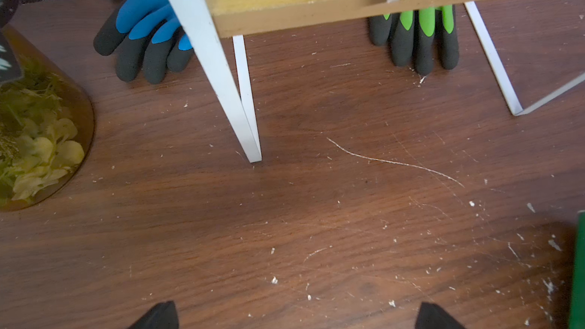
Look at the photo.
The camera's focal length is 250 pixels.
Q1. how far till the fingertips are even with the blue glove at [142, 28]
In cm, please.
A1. 23.1cm

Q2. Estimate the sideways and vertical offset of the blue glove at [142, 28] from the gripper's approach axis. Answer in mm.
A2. left by 154mm; up by 88mm

